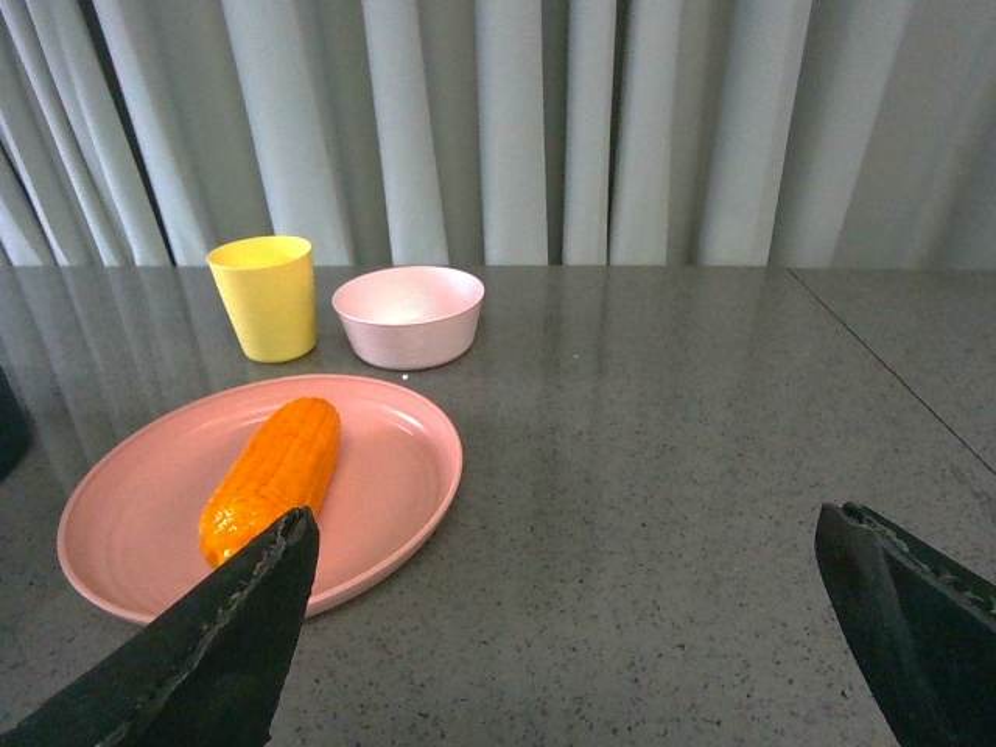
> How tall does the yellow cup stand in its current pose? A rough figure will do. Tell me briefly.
Its top is 8 centimetres up.
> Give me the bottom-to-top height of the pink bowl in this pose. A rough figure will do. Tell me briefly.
It stands 5 centimetres high.
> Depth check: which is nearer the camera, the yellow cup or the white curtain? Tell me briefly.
The yellow cup is closer to the camera.
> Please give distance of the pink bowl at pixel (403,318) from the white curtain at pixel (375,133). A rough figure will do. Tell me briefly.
About 23 centimetres, straight-line.
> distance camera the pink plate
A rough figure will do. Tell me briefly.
Roughly 32 centimetres.
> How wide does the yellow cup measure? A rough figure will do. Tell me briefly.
Something like 7 centimetres.
